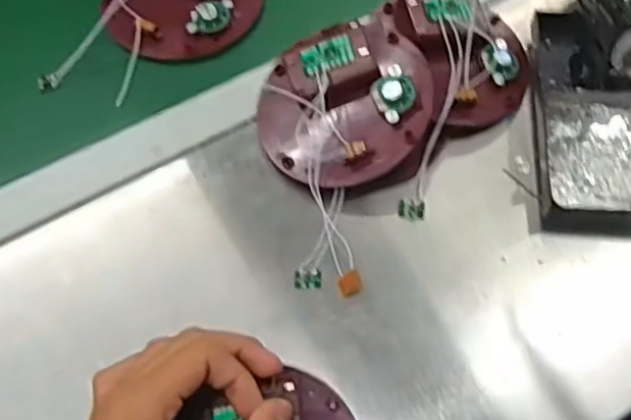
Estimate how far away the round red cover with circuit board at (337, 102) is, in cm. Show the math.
Opposite edges: (257, 102), (441, 102)
Real size ≈ 12.5 cm
Size in pixels = 441 - 257 = 184 px
Focal length ≈ 670 px
Depth = focal length · real size / size in pixels = 670 · 12.5 / 184 = 45.5 cm
